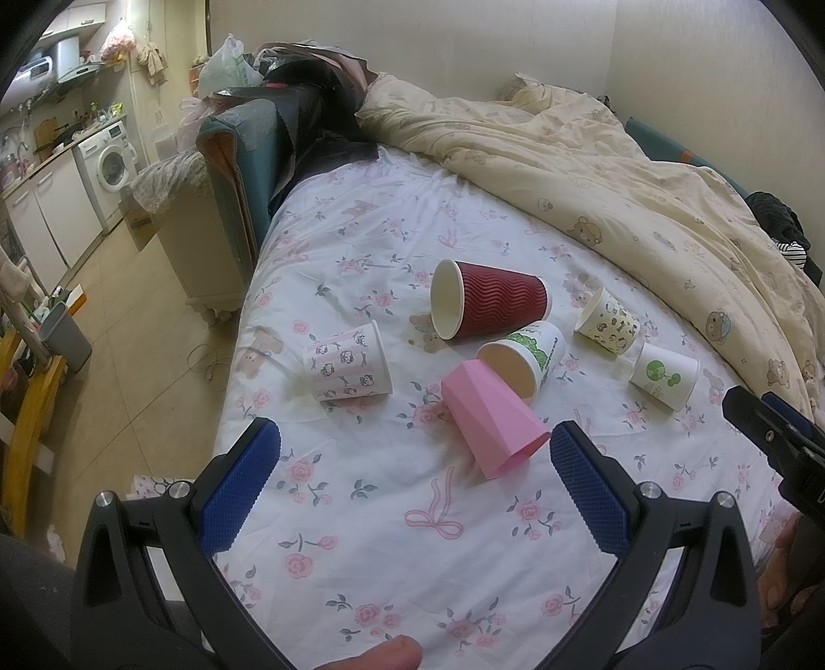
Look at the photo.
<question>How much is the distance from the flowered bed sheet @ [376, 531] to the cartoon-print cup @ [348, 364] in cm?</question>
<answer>14.2 centimetres</answer>
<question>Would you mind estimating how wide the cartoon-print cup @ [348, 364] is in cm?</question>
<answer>6.8 centimetres</answer>
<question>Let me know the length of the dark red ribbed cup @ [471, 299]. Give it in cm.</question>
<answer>14.0 centimetres</answer>
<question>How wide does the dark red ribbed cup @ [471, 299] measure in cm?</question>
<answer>7.1 centimetres</answer>
